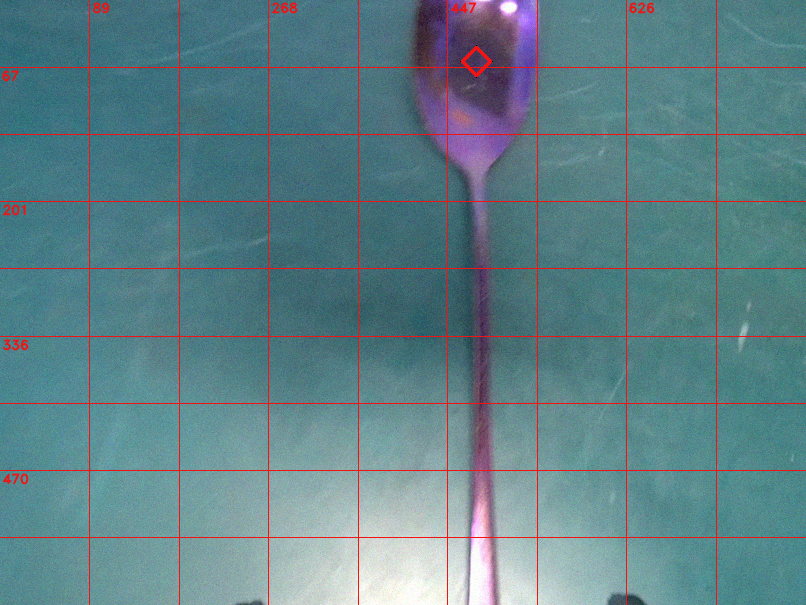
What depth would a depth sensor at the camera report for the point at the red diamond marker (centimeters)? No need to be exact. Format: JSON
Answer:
{"estimate_cm": 15}
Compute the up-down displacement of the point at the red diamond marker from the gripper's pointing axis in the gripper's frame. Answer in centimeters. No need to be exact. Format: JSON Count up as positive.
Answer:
{"up_cm": 9}
